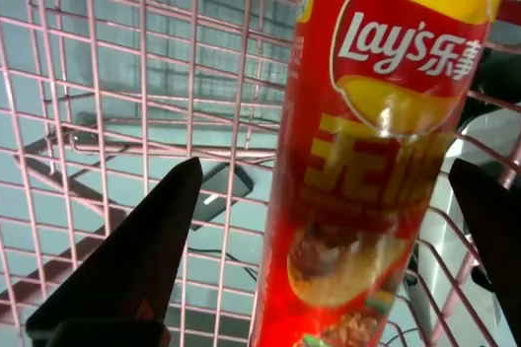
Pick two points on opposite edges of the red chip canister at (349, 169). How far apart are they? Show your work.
Actual span ≈ 5.8 cm
Edge pixels: (277, 158), (435, 183)
Span in pixels = √((435 − 277)² + (183 − 158)²) = 160 px
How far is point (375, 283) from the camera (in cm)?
12.3
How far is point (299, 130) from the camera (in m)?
0.11
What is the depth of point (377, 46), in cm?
8.9
